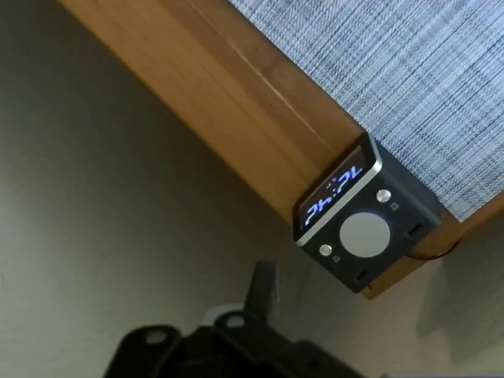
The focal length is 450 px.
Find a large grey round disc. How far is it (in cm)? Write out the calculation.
Position in the image: (364, 231)
Endpoints: (339, 234), (389, 234)
Span in pixels = 389 - 339 = 50 px
Real span: about 3.8 cm
Distance from the camera = focal length * real span / span in pixels = 450 * 3.8 / 50 = 34.2 cm
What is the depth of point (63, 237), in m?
0.520
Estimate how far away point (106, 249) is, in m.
0.555
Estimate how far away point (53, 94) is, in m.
0.639
